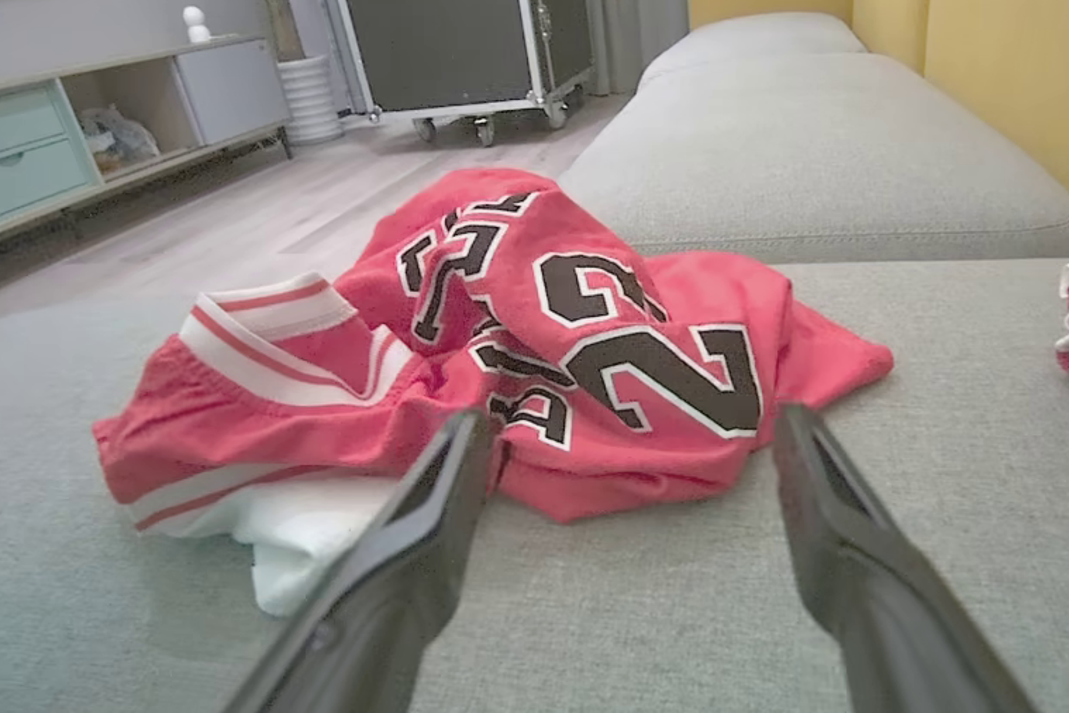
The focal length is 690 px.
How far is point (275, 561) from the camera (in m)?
0.239
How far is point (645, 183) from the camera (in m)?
0.727
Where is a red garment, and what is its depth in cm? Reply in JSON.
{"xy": [630, 354], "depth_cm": 23.9}
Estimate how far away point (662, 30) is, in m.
3.458
